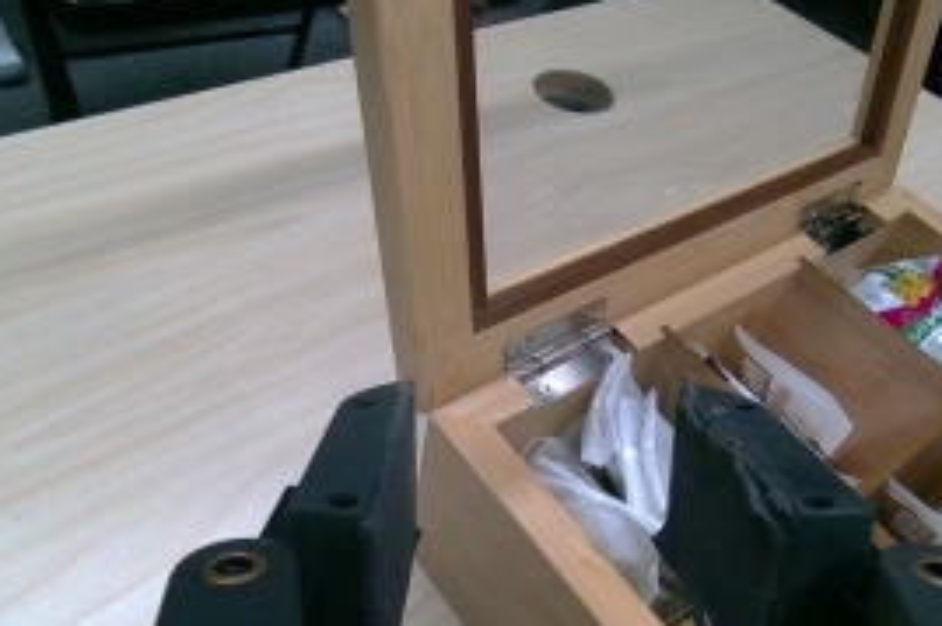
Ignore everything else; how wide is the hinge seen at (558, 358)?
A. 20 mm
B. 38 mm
A.
